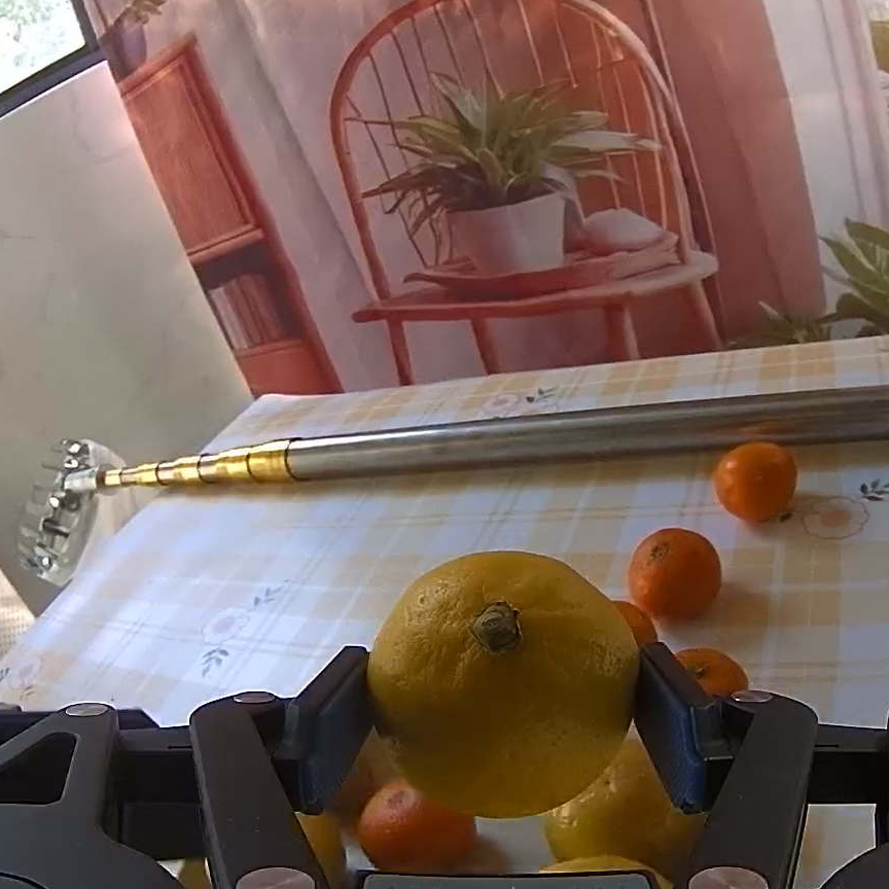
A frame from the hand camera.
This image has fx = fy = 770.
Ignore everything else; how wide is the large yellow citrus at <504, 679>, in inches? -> 1.8 in
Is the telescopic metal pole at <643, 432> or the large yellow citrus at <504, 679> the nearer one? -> the large yellow citrus
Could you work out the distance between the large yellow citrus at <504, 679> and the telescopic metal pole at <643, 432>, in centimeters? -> 30.6 cm
